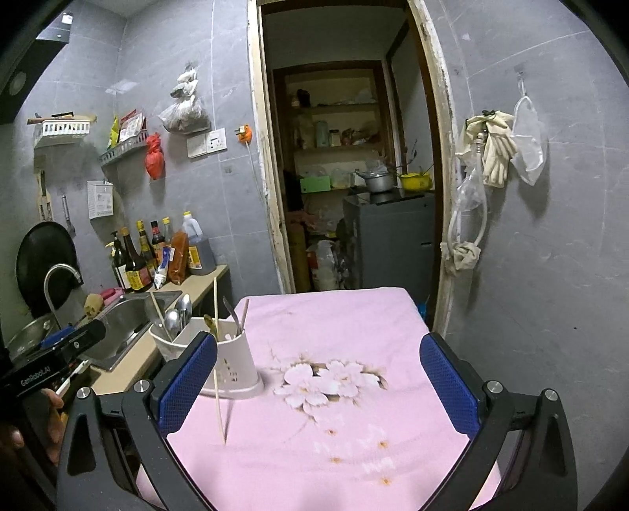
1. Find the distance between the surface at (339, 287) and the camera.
199.9 cm.
